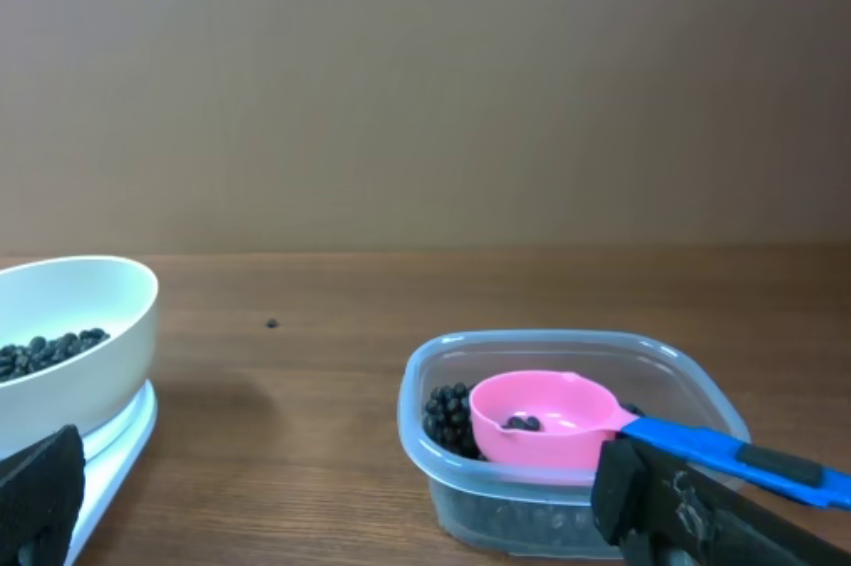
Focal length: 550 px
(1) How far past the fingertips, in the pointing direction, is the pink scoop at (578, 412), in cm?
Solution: 16.5 centimetres
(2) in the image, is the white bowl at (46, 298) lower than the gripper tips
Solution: no
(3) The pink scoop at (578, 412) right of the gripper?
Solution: yes
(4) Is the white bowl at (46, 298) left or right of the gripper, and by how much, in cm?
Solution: 22.7 centimetres left
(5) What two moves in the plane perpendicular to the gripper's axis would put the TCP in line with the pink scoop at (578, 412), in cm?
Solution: 12.5 centimetres right and 12.6 centimetres down
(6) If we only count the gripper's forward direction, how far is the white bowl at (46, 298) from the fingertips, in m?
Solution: 0.282 metres
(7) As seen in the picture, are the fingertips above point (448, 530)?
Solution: yes
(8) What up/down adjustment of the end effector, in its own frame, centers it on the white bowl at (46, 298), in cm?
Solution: 12.0 centimetres down
